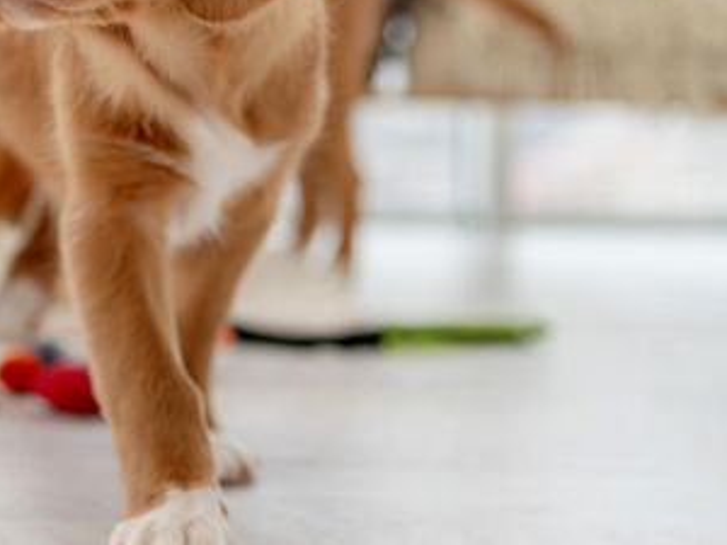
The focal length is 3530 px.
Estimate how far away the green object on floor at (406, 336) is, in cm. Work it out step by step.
Endpoints: (232, 336), (543, 334)
Real size ≈ 15.0 cm
Apparent size = √((543 − 232)² + (336 − 334)²) = 311 px
Depth = focal length × real size ÷ apparent size = 3530 × 15.0 ÷ 311 = 170.3 cm
